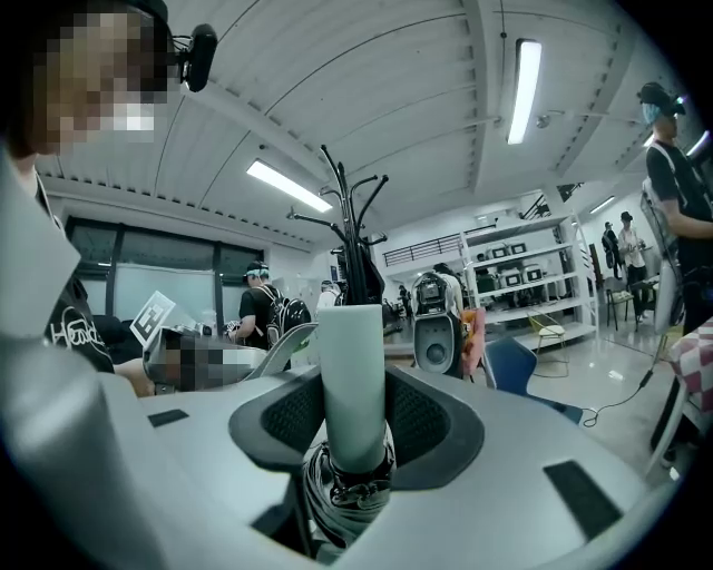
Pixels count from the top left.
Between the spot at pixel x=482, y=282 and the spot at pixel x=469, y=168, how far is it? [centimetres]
176.0 centimetres or so.

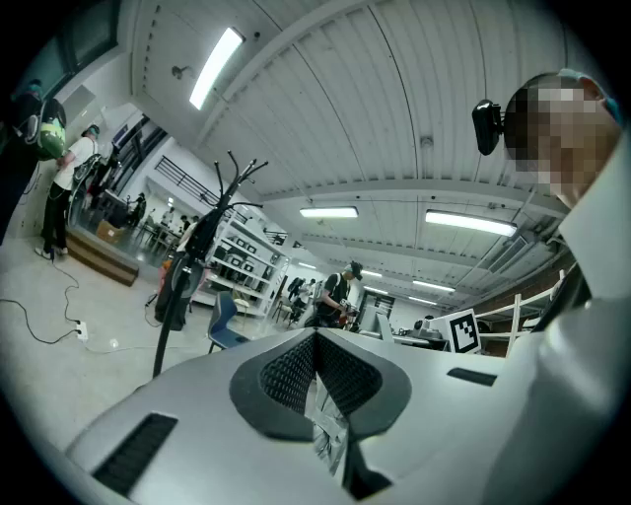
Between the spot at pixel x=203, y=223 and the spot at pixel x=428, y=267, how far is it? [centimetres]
456.7 centimetres or so.

